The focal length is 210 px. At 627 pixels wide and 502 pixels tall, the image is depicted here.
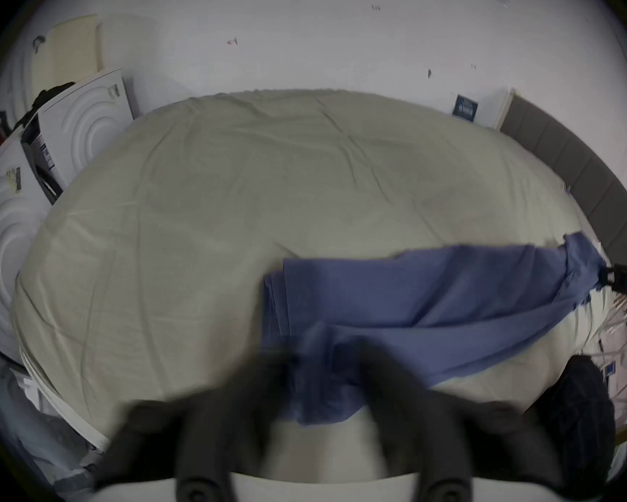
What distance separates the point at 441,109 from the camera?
2.757 ft

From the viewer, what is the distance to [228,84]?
0.74 m

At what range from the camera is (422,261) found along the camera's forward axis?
0.20 meters

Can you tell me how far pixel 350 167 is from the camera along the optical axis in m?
0.29

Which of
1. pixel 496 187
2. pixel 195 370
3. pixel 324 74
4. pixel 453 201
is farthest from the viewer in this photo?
pixel 324 74

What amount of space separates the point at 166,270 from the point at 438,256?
0.978 ft

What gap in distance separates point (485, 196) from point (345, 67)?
893 millimetres

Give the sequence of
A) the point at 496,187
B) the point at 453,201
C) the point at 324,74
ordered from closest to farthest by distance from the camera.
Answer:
1. the point at 453,201
2. the point at 496,187
3. the point at 324,74

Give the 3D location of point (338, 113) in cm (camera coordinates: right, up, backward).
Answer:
(6.2, 36.9, -47.0)

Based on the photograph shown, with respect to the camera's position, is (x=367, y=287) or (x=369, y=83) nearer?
(x=367, y=287)

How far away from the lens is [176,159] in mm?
306

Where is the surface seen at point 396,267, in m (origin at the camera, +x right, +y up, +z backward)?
(0.080, -0.016, -0.189)

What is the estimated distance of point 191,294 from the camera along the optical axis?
17.1cm

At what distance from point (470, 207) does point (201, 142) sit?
51.1 cm

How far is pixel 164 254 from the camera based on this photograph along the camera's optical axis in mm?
194

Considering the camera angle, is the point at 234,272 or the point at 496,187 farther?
the point at 496,187

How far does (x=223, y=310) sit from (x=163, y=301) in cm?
6.8

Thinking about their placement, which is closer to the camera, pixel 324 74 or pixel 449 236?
pixel 449 236

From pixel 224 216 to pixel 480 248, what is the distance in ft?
1.05

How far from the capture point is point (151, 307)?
15.9 cm

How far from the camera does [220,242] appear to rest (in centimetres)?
20.6

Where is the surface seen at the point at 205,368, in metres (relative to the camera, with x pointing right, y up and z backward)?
(-0.089, -0.095, -0.136)

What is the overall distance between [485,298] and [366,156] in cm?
27.9
